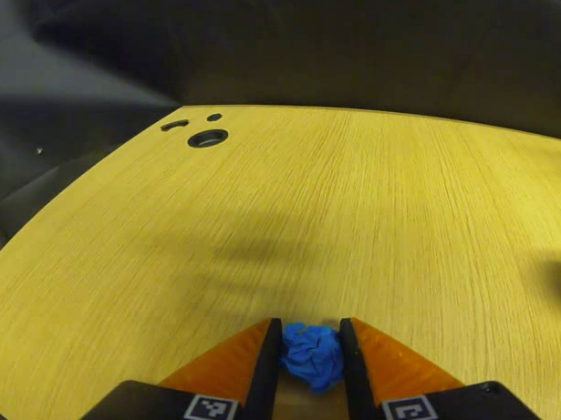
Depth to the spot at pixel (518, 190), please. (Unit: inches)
Roughly 8.9 in

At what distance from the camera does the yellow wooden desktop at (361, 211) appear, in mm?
Roughly 223 mm

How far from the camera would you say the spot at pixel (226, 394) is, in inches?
Roughly 3.1 in

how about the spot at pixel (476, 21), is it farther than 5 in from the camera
Yes

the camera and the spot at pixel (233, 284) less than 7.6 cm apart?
No

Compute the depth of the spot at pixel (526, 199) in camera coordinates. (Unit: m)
Roughly 0.214 m

